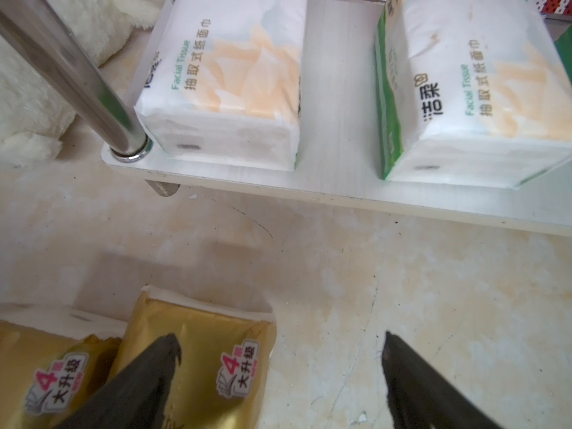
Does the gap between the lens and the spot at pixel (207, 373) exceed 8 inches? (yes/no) No.
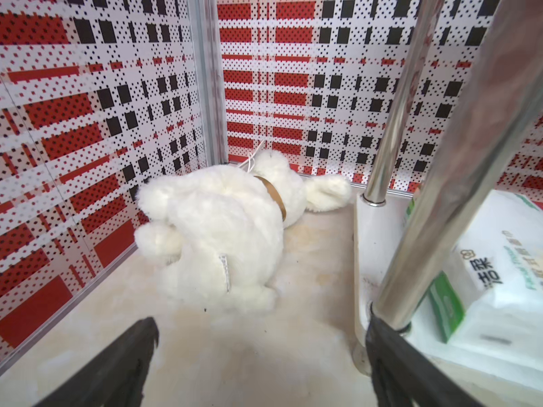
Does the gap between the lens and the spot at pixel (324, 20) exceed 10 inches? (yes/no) Yes.
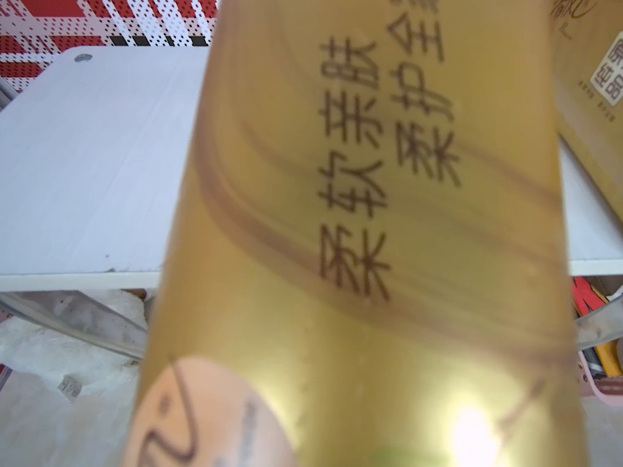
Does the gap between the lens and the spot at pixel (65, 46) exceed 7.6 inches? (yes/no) Yes.
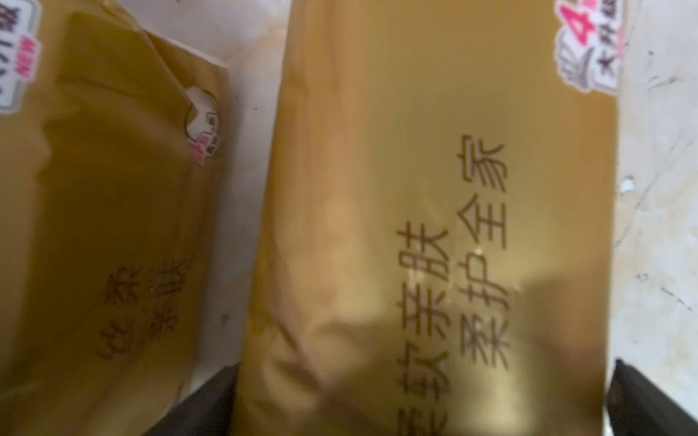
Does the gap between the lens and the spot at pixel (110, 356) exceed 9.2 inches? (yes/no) No.
